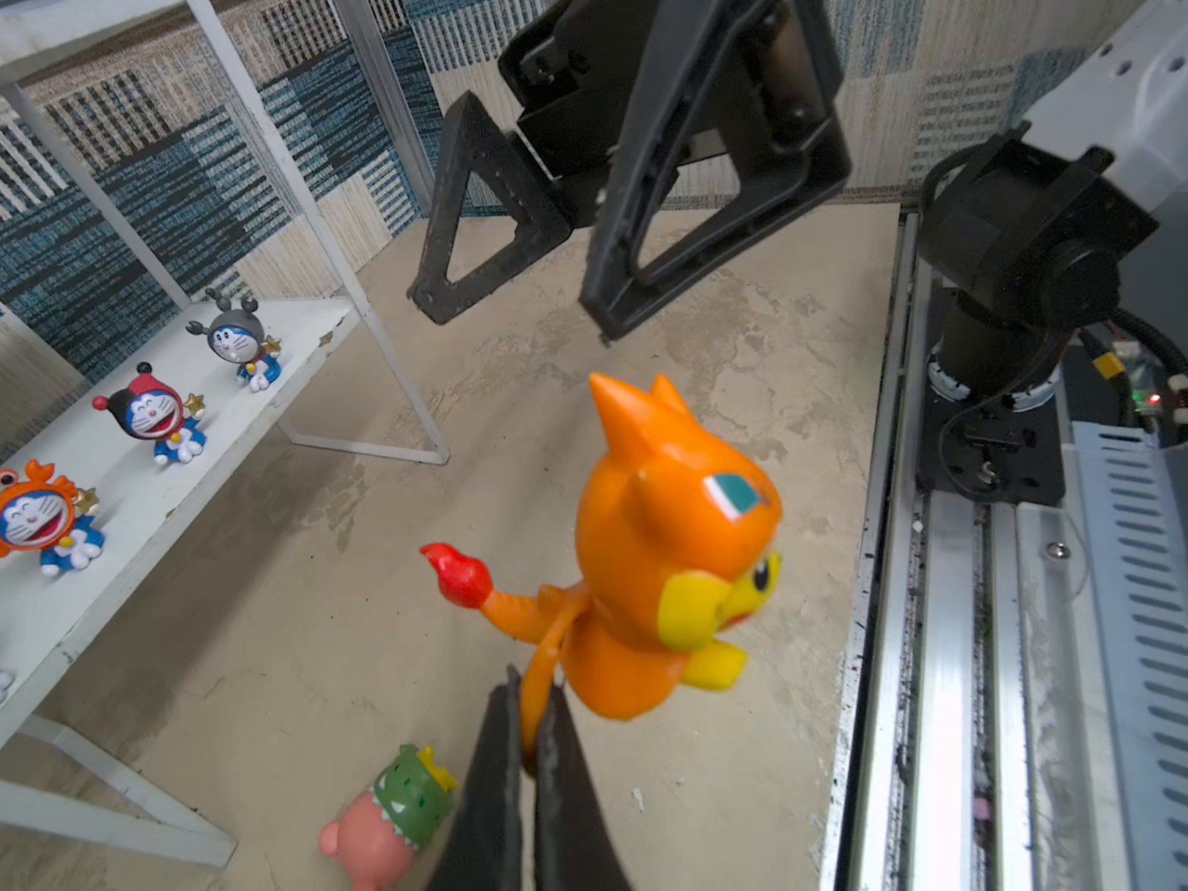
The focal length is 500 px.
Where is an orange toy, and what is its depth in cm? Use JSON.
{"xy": [681, 511], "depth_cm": 8.2}
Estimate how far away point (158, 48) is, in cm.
56.5
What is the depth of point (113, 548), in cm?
24.0
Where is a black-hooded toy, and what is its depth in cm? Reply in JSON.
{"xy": [146, 406], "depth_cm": 25.0}
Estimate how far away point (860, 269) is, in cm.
48.1
